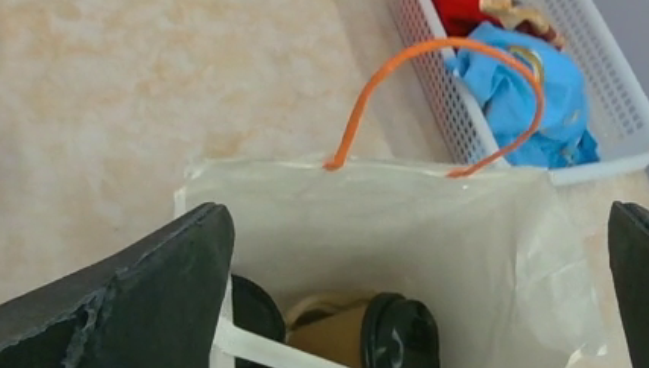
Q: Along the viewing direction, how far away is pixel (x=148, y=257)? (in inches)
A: 4.4 in
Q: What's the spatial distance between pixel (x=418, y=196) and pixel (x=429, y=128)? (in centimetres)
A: 34.9 cm
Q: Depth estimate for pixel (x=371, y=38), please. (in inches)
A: 29.8 in
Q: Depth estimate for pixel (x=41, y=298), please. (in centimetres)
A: 9.7 cm
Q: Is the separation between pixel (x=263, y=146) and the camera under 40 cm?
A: no
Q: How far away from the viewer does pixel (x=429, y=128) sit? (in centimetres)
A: 72.6 cm
